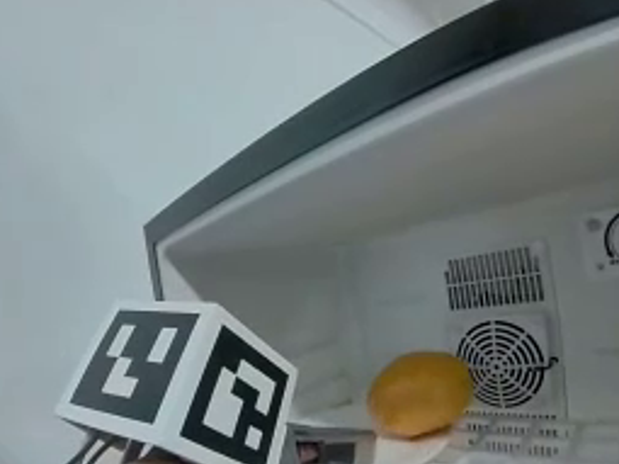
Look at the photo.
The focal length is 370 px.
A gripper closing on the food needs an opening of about 81 millimetres.
